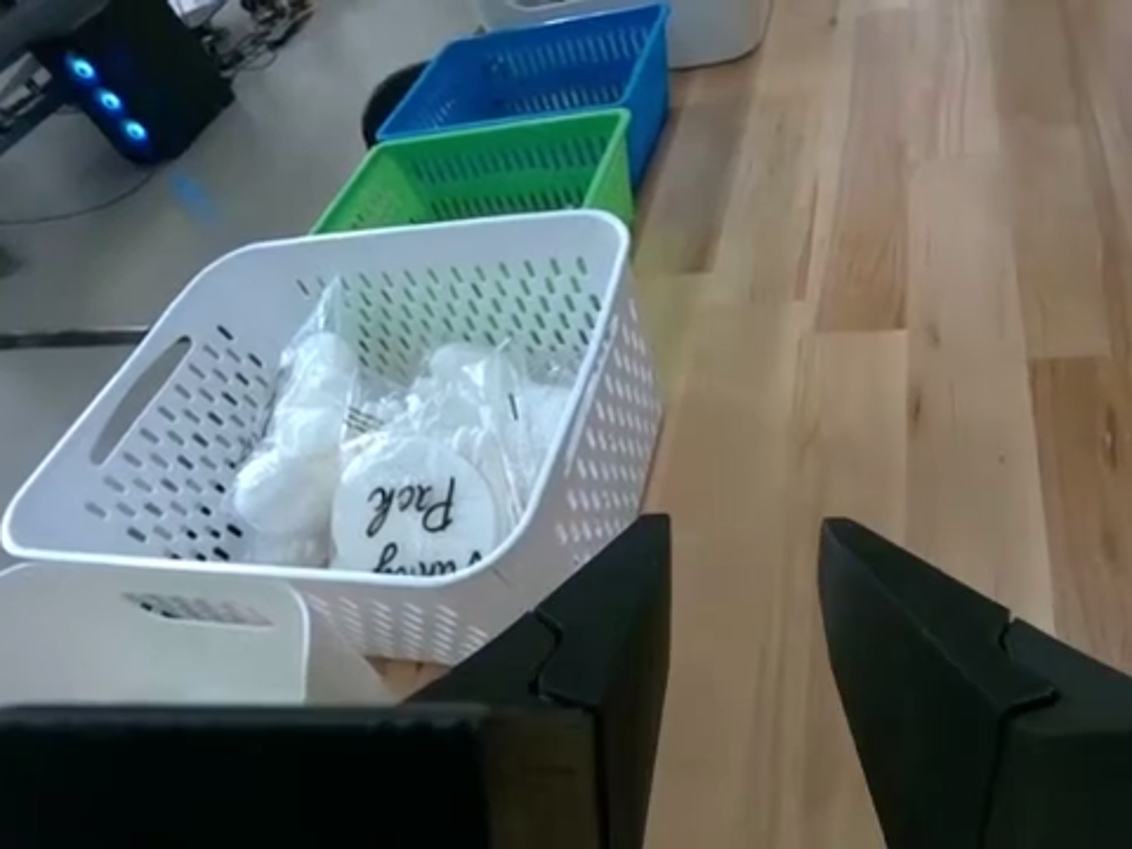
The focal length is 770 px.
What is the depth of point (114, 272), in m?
2.505
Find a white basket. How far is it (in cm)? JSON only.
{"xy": [517, 279], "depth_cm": 29.6}
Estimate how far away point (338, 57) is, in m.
3.291
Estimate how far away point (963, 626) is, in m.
0.072
